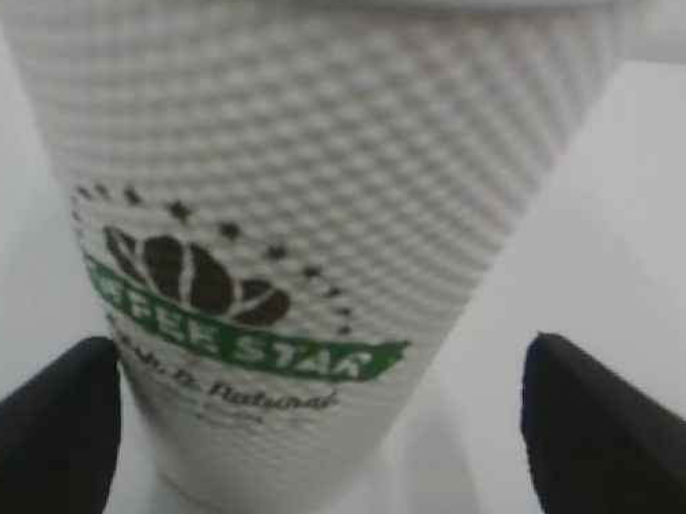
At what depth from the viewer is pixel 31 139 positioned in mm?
207

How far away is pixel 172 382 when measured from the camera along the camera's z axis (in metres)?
0.10

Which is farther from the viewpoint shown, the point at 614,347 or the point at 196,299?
the point at 614,347

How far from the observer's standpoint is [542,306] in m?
0.19

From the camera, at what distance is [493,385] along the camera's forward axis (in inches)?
6.52

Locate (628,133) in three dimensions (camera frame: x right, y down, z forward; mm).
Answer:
(107, -47, 258)

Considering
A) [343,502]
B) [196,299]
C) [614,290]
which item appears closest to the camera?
[196,299]

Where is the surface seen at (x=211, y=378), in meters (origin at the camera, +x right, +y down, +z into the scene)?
(-0.019, 0.017, 0.096)

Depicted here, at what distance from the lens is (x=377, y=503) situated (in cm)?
14.1

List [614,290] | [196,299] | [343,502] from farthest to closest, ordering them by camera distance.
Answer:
[614,290]
[343,502]
[196,299]

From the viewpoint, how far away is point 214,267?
0.08 metres

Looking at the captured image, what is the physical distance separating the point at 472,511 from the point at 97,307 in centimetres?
9.8

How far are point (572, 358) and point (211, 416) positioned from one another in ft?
0.18

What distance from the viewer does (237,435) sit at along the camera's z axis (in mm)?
109

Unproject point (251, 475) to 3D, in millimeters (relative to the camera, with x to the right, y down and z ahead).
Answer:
(-16, 38, 121)

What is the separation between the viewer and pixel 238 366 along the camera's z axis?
9.3cm

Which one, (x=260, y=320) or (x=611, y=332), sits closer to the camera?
(x=260, y=320)

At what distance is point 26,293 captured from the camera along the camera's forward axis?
0.16 meters

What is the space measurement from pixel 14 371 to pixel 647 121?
23.8cm

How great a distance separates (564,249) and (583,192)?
0.03 metres

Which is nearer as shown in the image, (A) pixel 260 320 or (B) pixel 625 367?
(A) pixel 260 320

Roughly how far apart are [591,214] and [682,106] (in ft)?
0.32
